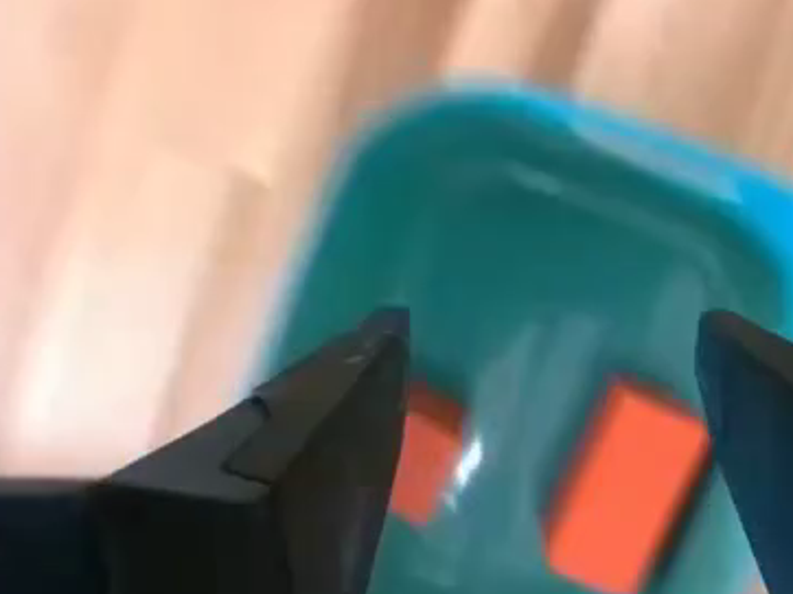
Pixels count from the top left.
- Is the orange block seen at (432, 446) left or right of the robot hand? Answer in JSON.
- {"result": "left"}
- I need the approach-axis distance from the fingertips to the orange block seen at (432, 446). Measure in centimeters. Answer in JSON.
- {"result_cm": 8.4}
